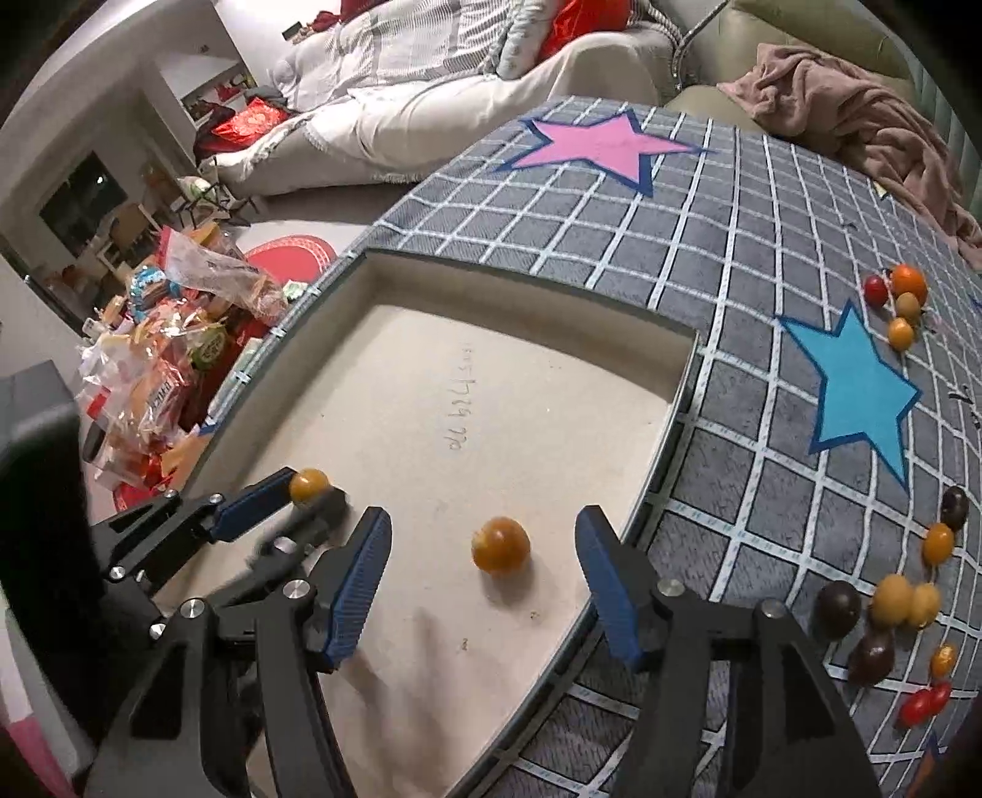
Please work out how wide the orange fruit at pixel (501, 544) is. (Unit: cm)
2.3
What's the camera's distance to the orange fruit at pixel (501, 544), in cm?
13.3
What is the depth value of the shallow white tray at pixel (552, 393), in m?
0.177
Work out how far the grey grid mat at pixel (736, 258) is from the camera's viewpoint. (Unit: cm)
19.3
